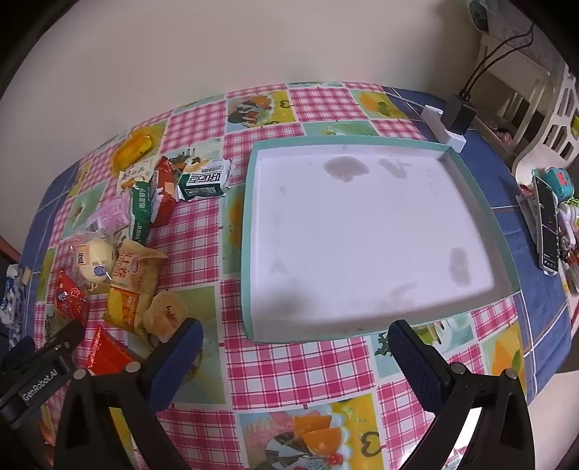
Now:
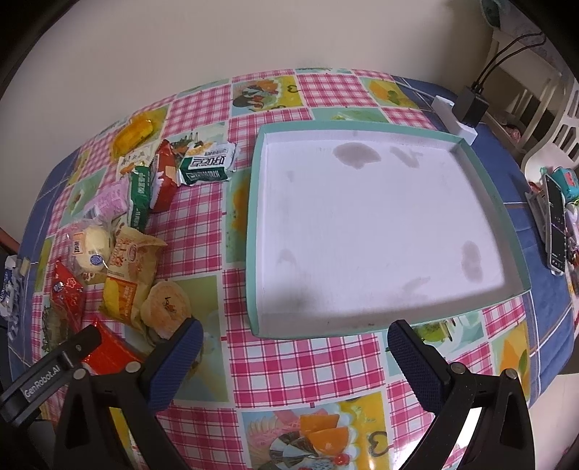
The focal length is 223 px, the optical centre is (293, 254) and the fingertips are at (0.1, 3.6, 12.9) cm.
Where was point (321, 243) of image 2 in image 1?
[311, 253]
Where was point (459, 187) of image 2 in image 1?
[447, 194]
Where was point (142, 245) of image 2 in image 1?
[143, 257]
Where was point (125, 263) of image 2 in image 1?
[127, 274]
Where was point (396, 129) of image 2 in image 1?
[385, 141]
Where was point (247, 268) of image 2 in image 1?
[242, 278]
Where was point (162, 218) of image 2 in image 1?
[162, 232]
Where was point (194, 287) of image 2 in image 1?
[193, 297]
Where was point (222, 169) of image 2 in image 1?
[218, 186]
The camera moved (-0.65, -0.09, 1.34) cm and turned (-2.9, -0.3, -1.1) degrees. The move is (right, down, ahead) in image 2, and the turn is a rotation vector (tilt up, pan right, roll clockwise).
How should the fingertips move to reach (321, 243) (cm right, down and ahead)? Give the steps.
In image 1: (311, 253)
Lens distortion: small
Without the rotation = (311, 253) rotated by (2.9, 0.3, 1.1) degrees = (312, 242)
Shift in x = 312 − 321 = -9 px, too small to triangulate
Depth by eye ≈ 20.0 cm
Right of the camera = (x − centre x) × depth ÷ focal length = (321 − 293) × 20.0 ÷ 223 = 2.5 cm
Down from the camera = (y − centre y) × depth ÷ focal length = (243 − 254) × 20.0 ÷ 223 = -1.0 cm
From the fingertips = (right, down, depth) − fingertips = (2.5, -1.0, 20.0) − (0.1, 3.6, 12.9) = (2.4, -4.6, 7.1) cm
Would the fingertips close on that exact spot? no
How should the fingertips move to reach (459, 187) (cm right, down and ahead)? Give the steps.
In image 1: (447, 194)
Lens distortion: too large to triangulate
Depth by eye ≈ 22.2 cm
Right of the camera ≈ 21.8 cm
Down from the camera ≈ -8.9 cm
From the fingertips = (right, down, depth) − fingertips = (21.8, -8.9, 22.2) − (0.1, 3.6, 12.9) = (21.7, -12.5, 9.3) cm
Would the fingertips close on that exact spot? no
